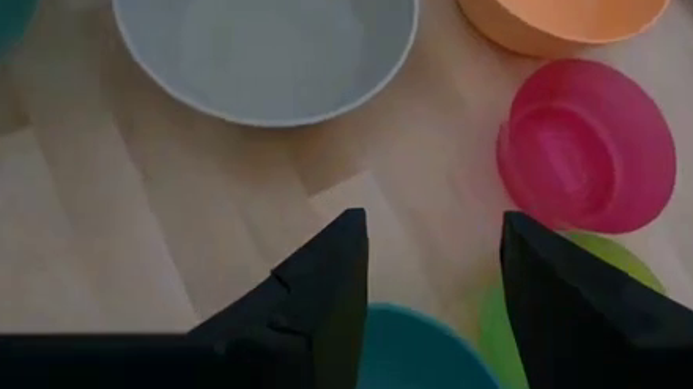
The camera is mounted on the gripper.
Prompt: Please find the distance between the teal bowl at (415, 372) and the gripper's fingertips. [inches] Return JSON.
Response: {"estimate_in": 7.3}

